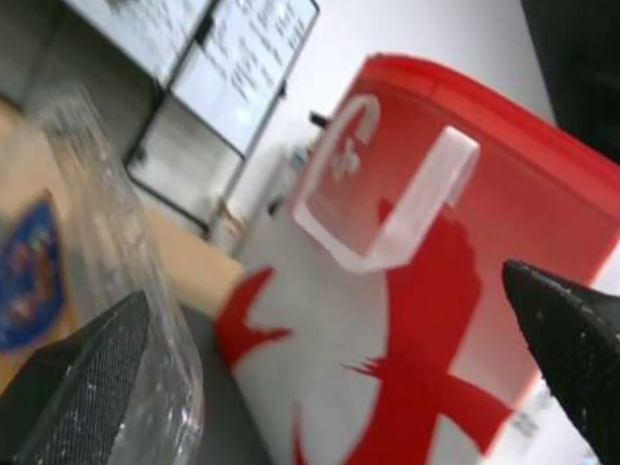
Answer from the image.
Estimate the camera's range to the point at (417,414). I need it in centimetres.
29.3

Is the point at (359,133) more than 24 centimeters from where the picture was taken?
Yes.

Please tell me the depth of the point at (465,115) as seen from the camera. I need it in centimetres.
31.7

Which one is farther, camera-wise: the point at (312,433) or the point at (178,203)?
point at (178,203)

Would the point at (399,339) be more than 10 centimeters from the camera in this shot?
Yes.

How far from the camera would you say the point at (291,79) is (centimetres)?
294.1

